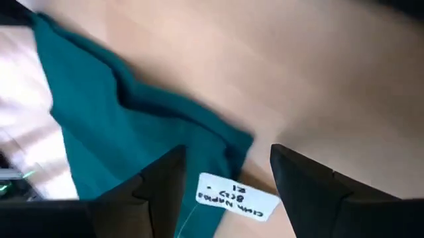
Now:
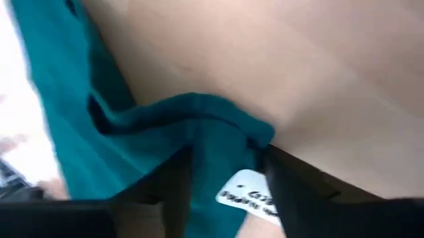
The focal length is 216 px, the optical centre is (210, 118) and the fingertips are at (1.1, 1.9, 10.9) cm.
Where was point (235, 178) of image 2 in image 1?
[200, 181]
